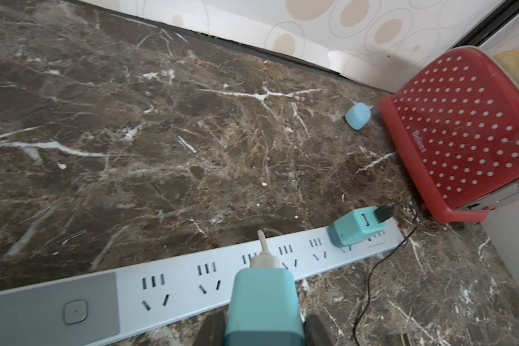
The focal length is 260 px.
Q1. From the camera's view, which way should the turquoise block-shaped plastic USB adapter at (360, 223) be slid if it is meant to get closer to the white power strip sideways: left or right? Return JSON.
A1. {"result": "left"}

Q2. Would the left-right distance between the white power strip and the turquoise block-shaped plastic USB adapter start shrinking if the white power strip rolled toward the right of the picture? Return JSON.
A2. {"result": "yes"}

